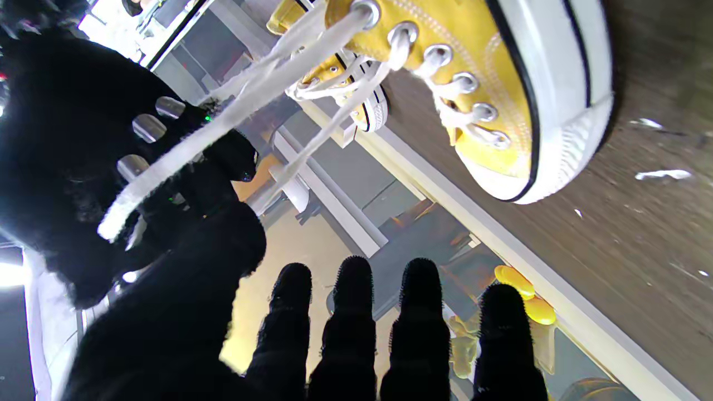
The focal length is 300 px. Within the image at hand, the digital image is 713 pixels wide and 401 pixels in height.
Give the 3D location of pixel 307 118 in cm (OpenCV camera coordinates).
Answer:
(-8.3, -21.0, 65.5)

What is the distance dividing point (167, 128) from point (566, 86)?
166mm

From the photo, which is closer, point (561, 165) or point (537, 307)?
point (561, 165)

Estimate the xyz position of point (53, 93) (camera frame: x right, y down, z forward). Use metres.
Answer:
(-0.123, -0.052, 0.126)

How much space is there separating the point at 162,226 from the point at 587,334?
0.438m

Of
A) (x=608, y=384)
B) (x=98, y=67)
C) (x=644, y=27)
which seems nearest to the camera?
(x=644, y=27)

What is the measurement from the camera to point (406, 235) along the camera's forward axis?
48.5 centimetres

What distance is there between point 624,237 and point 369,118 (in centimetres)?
31.9

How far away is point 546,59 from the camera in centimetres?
10.4

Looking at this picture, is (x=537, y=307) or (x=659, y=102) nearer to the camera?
(x=659, y=102)

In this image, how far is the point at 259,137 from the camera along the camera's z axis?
694 millimetres

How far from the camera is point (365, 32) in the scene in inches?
4.62

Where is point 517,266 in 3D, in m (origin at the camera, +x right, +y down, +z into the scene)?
(0.225, 0.066, 0.397)

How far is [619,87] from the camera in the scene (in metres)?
0.123

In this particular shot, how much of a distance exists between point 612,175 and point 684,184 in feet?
0.113

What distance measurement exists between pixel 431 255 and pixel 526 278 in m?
0.125

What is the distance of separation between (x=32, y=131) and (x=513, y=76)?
189 mm

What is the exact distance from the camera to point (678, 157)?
123 millimetres

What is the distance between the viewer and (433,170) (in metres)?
0.487

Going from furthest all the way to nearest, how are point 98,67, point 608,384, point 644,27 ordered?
point 608,384, point 98,67, point 644,27

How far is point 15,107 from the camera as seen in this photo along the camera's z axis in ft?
0.391

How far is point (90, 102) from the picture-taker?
0.130 metres
